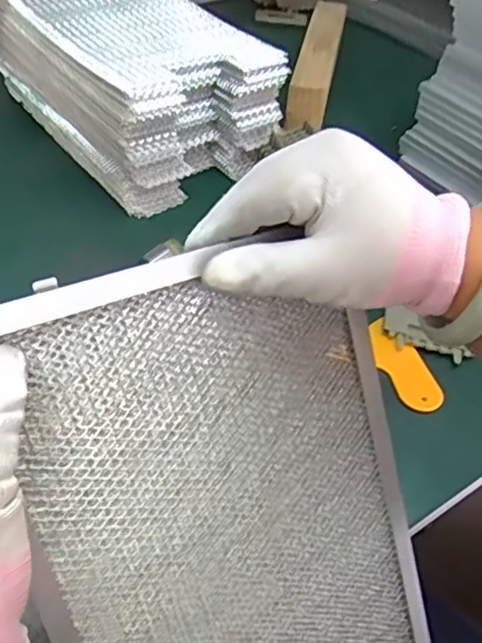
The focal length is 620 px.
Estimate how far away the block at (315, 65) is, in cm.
84.9
